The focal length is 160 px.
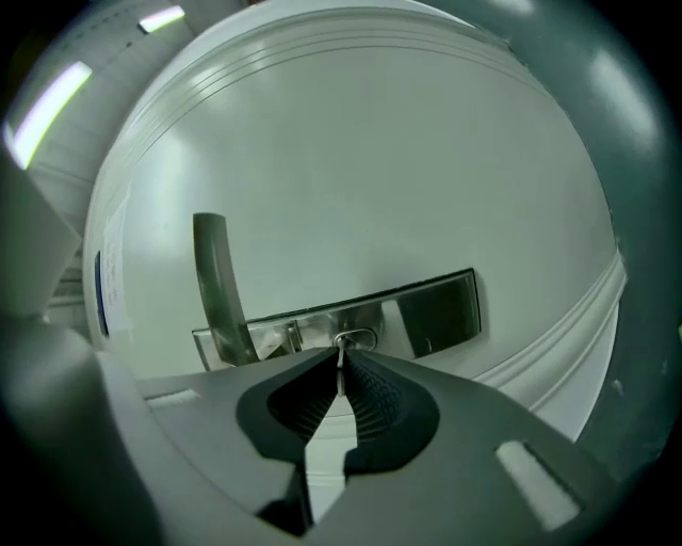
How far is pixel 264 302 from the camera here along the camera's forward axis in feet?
0.50

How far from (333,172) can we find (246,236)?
109 mm

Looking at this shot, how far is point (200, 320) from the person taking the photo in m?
0.15

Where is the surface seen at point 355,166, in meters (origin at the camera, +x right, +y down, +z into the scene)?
(0.013, -0.104, 0.144)

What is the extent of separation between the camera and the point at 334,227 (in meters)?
0.15

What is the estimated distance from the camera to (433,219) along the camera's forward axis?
0.471 ft

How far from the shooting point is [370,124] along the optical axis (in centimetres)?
14.3

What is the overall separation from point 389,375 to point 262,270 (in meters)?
0.14

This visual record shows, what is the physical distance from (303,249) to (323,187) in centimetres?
6.4

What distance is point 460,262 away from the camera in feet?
0.47

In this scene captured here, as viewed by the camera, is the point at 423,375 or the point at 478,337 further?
the point at 478,337

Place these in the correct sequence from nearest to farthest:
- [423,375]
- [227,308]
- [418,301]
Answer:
[423,375]
[227,308]
[418,301]

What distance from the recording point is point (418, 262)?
14.5 cm

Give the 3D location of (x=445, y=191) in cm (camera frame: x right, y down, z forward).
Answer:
(10.8, -8.3, 14.2)

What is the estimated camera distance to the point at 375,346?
0.14 m

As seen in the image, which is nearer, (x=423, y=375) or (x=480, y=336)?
(x=423, y=375)

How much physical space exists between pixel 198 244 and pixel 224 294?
4.1 centimetres

